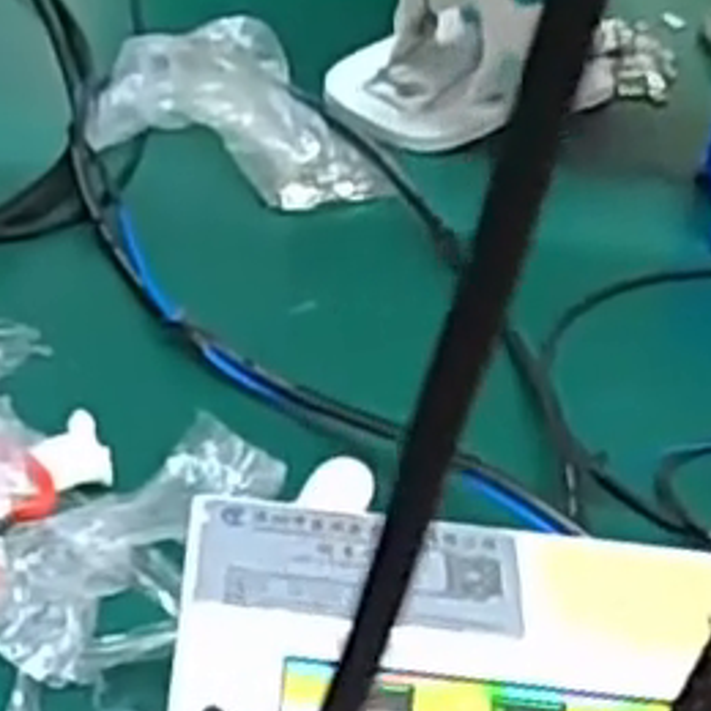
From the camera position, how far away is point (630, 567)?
17.79 inches

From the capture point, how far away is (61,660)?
479 mm

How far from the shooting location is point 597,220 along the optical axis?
0.821 metres

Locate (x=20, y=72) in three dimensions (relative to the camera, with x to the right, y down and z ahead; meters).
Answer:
(-0.167, -0.141, 0.806)

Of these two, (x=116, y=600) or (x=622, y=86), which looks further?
(x=622, y=86)

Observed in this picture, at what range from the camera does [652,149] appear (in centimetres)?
85.6

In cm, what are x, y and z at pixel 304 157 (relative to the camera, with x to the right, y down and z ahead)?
(-2.4, -9.0, 74.7)

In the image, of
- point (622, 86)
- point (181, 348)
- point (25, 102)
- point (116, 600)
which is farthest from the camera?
point (622, 86)

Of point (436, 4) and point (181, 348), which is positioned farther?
point (436, 4)

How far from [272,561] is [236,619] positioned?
2.1 cm

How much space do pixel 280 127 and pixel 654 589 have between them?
35.1 cm

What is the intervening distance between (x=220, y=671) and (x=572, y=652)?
3.70 inches

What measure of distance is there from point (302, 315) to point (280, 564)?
269 mm

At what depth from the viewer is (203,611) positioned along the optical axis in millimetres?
424

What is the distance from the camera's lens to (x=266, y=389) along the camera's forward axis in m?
0.616

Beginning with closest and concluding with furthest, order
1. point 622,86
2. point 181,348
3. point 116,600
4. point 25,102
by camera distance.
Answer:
point 116,600, point 181,348, point 25,102, point 622,86

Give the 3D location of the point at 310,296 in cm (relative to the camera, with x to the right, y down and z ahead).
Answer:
(-2.0, -2.6, 71.3)

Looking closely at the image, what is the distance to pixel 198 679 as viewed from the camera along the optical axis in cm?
41.7

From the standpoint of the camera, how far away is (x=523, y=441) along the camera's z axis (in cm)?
62.2

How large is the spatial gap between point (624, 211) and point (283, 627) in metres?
0.450

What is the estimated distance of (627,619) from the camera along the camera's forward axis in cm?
43.6
